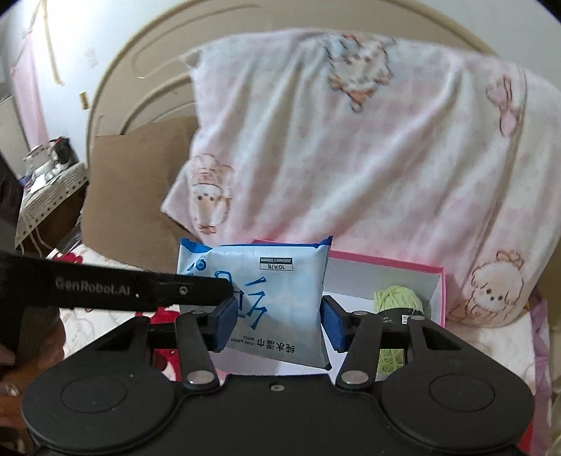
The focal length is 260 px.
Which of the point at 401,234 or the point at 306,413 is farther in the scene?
the point at 401,234

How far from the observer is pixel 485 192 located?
23.6 centimetres

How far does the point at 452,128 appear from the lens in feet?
0.756

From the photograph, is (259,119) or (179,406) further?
(259,119)

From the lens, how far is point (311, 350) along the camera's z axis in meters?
0.134

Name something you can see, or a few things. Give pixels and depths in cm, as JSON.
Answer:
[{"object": "wet wipes pack", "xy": [274, 304], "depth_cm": 14.2}]

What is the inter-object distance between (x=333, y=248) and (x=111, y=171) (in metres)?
0.602

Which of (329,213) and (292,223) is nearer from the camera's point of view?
(329,213)

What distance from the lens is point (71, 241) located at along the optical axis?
0.756 m

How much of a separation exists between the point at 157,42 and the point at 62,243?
31.59 inches

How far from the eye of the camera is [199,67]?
0.344 metres

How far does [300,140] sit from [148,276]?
0.279m

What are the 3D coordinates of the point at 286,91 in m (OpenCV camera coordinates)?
(0.011, -0.196, 0.296)

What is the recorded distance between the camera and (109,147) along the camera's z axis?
24.47 inches

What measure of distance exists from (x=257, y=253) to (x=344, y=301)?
0.992 ft

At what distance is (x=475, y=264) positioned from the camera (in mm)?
279

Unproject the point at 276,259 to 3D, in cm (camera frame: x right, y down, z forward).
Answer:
(-0.1, 0.9, 14.1)

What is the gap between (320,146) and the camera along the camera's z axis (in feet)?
1.050
